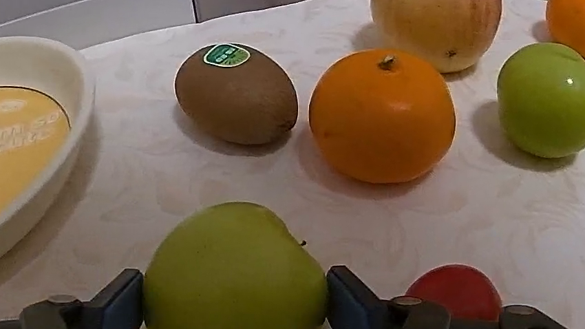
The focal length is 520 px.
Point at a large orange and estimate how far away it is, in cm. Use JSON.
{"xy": [382, 119], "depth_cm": 18.7}
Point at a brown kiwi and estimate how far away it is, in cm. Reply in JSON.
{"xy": [233, 91], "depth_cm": 22.4}
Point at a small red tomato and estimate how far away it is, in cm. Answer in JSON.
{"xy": [462, 290], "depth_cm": 14.3}
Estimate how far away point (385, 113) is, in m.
0.187
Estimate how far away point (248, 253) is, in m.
0.129
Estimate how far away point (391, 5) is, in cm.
24.8
